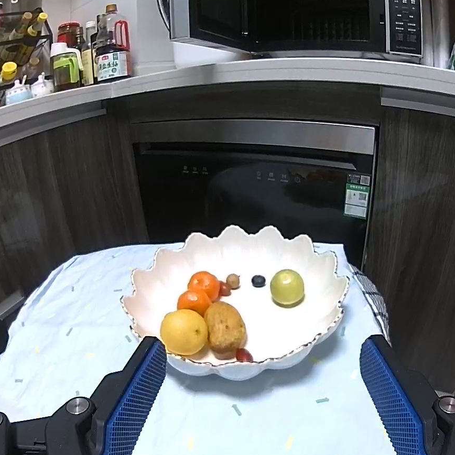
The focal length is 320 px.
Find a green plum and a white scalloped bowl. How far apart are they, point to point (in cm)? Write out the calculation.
Green plum: pixel (285, 285), depth: about 42.9 cm
White scalloped bowl: pixel (279, 335), depth: about 39.6 cm
Difference in the image plane: about 6.1 cm
Depth difference = 42.9 - 39.6 = 3.3 cm
Distance = sqrt(difference in the image plane^2 + depth difference^2) = sqrt(6.1^2 + 3.3^2) = 6.9 cm
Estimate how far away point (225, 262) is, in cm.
50.8
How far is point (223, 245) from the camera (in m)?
0.514
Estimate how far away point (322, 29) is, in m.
0.656
